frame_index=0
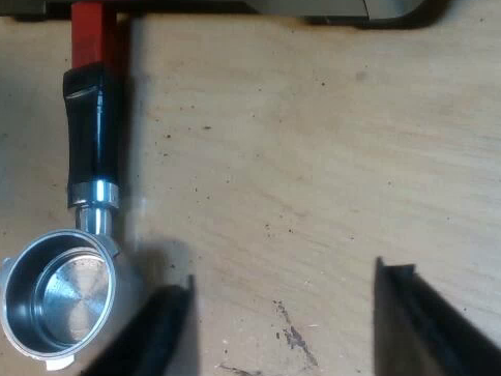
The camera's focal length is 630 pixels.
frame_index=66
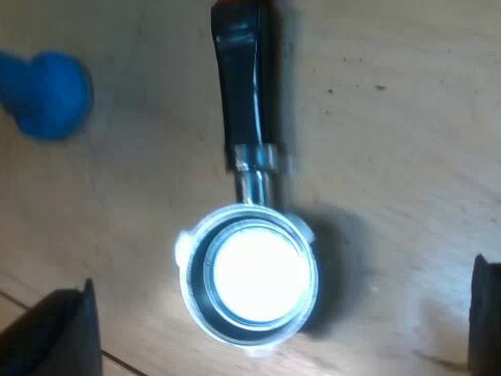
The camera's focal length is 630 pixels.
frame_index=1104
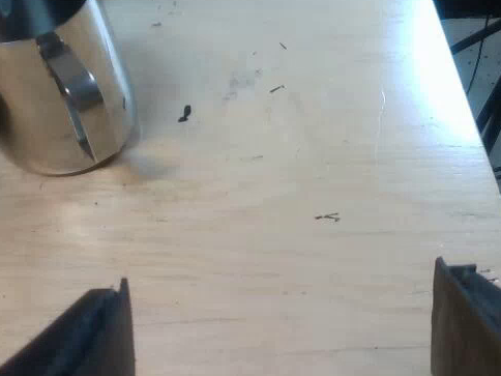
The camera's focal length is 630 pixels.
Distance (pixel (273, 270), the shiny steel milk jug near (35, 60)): 0.142 m
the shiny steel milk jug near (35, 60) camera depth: 0.275 m
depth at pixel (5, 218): 0.332 m
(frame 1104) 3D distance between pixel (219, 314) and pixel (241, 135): 0.110 m
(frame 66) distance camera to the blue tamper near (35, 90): 0.357 m
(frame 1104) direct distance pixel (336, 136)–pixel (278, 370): 0.139 m
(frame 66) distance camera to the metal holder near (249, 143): 0.297 m
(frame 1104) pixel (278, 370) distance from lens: 0.273 m
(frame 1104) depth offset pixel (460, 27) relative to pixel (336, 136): 1.133 m
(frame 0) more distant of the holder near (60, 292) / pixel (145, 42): pixel (145, 42)
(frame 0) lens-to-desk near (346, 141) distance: 0.280 m
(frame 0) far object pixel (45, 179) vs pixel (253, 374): pixel (45, 179)
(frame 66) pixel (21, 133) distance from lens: 0.394 m
